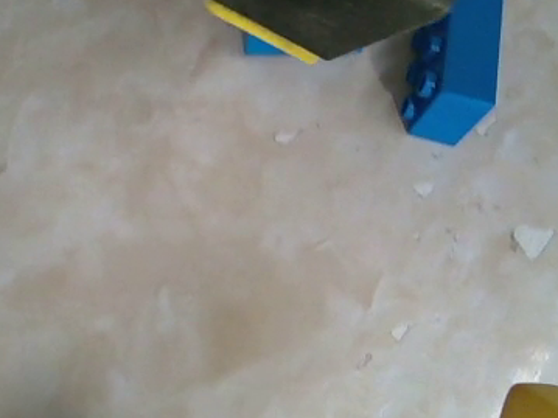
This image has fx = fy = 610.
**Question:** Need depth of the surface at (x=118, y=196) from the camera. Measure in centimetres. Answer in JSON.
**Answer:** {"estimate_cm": 21.4}

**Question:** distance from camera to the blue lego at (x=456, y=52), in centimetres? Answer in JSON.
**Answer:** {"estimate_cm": 22.4}

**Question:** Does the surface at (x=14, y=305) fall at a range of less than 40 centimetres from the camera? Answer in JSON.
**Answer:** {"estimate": true}

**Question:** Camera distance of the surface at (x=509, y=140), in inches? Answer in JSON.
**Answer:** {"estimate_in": 10.0}

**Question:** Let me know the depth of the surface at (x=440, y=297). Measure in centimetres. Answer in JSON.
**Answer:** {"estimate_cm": 22.4}

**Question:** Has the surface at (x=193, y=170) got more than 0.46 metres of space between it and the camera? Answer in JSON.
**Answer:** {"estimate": false}

